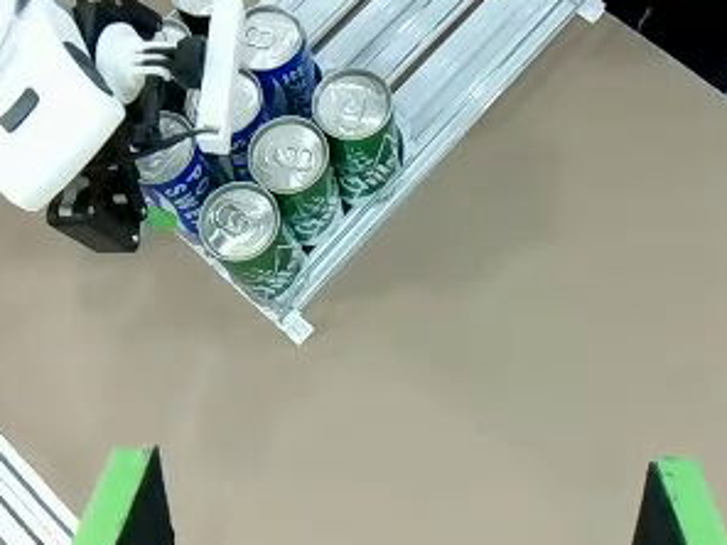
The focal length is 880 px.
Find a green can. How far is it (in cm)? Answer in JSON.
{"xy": [288, 155], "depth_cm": 55.2}
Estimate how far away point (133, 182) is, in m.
0.488
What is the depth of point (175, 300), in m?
0.674
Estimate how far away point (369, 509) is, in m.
0.617
